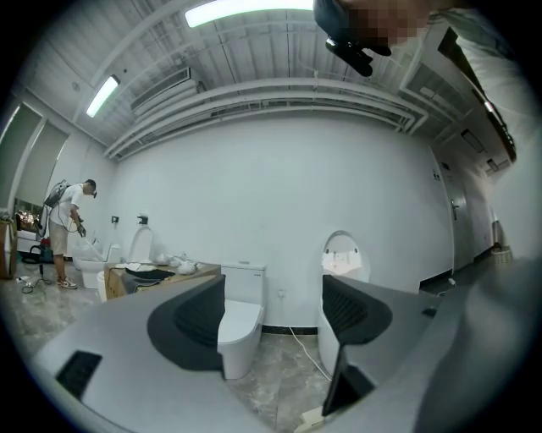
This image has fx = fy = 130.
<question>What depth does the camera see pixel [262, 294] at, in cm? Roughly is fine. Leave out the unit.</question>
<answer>85</answer>
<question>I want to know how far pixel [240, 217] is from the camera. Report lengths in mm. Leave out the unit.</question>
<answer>1203</answer>
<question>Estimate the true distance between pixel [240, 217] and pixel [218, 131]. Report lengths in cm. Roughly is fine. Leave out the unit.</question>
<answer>128</answer>
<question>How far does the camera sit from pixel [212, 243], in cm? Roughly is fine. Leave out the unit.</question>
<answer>118</answer>
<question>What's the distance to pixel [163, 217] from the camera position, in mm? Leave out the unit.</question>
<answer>1320</answer>
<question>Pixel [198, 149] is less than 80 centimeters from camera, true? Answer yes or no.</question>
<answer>No</answer>
